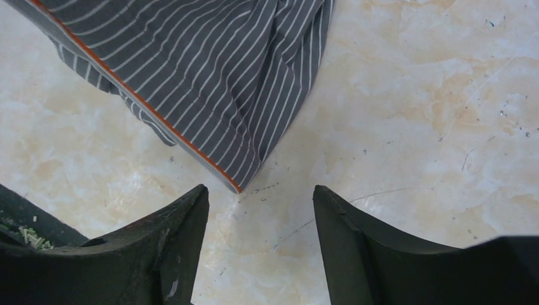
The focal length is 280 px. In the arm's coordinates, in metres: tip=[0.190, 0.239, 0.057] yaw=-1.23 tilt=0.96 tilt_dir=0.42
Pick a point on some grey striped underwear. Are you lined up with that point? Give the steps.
Grey striped underwear: at (208, 63)
Spot straight below the gripper: (270, 188)
Offset right in the picture ≈ -0.032 m
Offset up in the picture ≈ 0.073 m
Picture right, in the arm's axes = (cos(yaw), sin(yaw)) = (cos(-1.23), sin(-1.23)) = (0.334, -0.942)
Picture up, in the arm's axes = (-sin(yaw), cos(yaw)) = (0.942, 0.334)
Move = offset right * picture right + offset up * picture up = -0.032 * (0.334, -0.942) + 0.073 * (0.942, 0.334) = (0.058, 0.055) m
Target = tip + move = (0.190, 0.239) + (0.058, 0.055) = (0.248, 0.294) m
Distance to move = sqrt(0.058^2 + 0.055^2) = 0.080 m
Lined up (within 0.02 m)? 0.080 >= 0.02, so no
